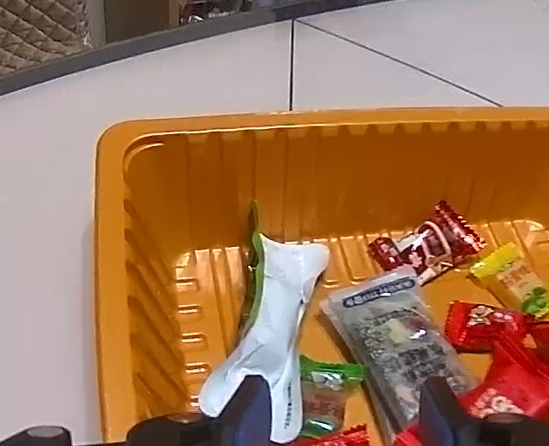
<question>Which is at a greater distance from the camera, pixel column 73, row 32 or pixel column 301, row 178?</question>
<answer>pixel column 73, row 32</answer>
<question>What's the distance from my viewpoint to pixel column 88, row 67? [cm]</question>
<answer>43.3</answer>
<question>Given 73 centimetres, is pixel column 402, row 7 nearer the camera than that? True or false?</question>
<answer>true</answer>
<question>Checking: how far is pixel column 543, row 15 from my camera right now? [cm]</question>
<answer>54.5</answer>
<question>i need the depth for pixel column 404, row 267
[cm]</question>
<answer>30.3</answer>
